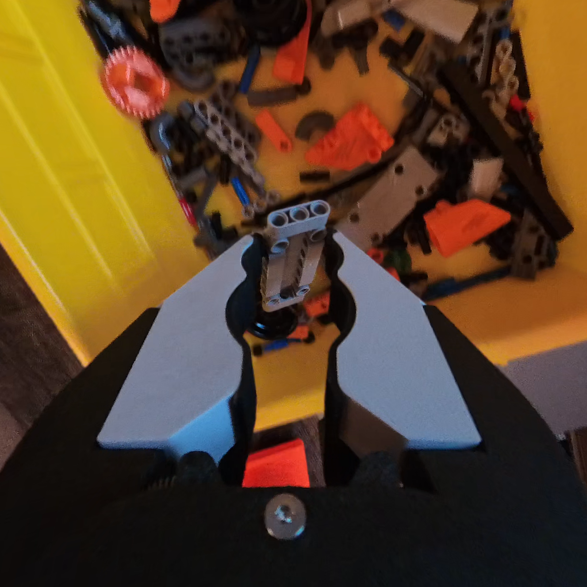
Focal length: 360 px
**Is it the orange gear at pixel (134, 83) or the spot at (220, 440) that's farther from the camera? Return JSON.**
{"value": "orange gear at pixel (134, 83)"}

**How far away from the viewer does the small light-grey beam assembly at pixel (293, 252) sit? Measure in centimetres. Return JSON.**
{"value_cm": 14.6}

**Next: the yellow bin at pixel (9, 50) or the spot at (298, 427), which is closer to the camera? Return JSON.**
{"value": "yellow bin at pixel (9, 50)"}

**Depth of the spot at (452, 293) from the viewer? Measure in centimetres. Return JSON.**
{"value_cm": 20.3}

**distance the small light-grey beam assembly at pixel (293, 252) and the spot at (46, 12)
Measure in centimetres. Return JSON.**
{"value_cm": 14.0}

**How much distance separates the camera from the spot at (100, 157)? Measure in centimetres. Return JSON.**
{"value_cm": 14.5}

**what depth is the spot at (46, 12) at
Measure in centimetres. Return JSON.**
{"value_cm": 13.7}

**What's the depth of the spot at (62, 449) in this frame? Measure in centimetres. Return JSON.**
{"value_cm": 6.5}

